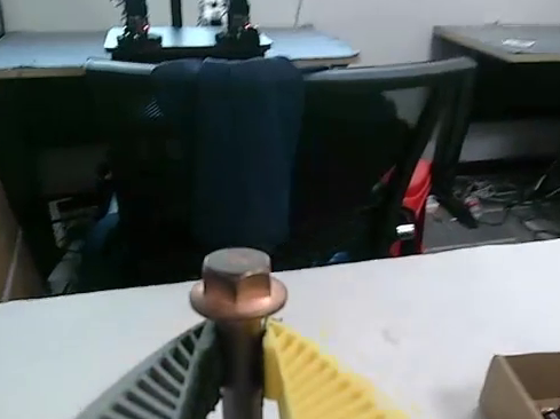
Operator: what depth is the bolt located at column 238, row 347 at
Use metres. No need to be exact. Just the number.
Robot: 0.1
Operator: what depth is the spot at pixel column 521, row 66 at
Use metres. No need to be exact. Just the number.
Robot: 2.3
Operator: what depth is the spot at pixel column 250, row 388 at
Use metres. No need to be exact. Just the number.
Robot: 0.1
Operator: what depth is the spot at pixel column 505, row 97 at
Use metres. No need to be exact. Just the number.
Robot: 2.4
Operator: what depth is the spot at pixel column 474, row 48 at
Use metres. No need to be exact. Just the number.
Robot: 2.2
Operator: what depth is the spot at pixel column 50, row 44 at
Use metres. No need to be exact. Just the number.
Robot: 2.0
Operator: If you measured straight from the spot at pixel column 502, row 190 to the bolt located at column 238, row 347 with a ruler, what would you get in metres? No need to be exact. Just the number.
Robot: 2.5
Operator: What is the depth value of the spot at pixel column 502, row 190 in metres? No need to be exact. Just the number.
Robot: 2.4
